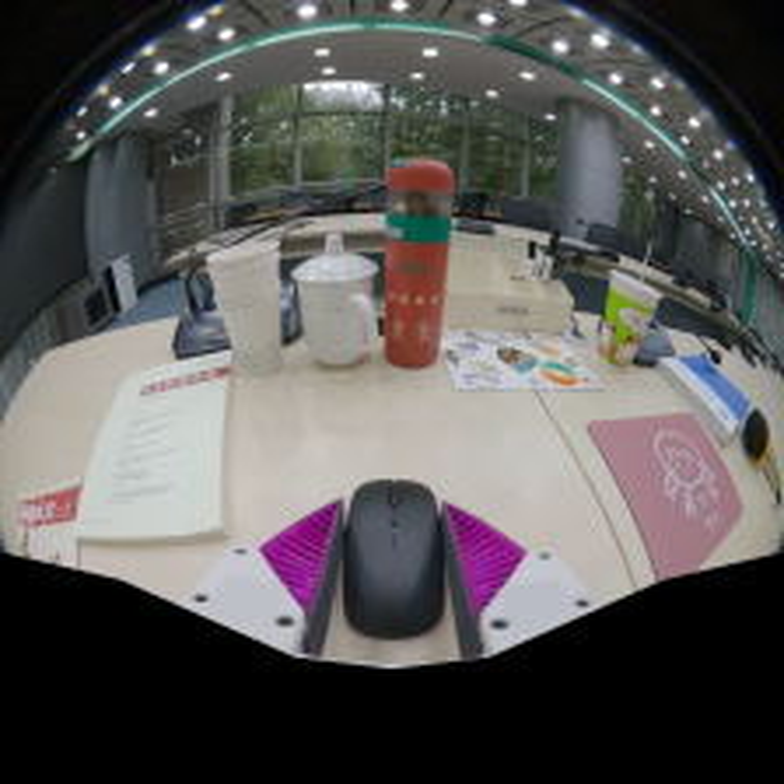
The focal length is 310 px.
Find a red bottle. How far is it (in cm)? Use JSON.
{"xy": [421, 190], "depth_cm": 23.2}
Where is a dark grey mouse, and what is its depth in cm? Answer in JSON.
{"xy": [393, 551], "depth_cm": 13.2}
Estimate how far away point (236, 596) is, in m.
0.068
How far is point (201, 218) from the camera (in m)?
3.591
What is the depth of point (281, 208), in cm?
335.2
